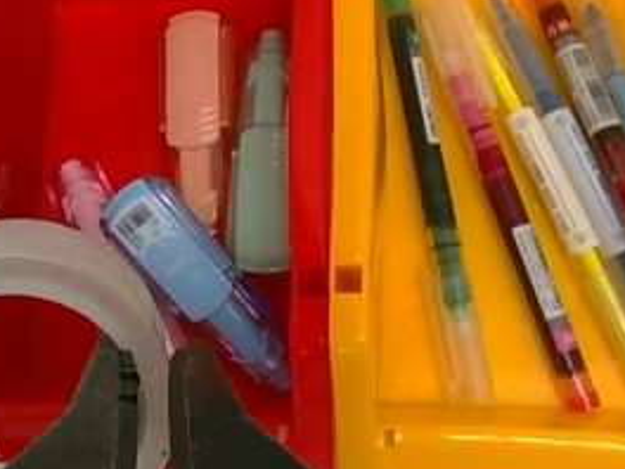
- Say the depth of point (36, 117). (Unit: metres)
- 0.318 metres.
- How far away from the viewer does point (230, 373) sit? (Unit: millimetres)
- 304 millimetres.
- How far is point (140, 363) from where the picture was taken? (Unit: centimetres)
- 13.3 centimetres.
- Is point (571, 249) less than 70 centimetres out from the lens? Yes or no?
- Yes.
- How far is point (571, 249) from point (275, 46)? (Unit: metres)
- 0.115 metres.
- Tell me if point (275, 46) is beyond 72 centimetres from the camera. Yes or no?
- No.
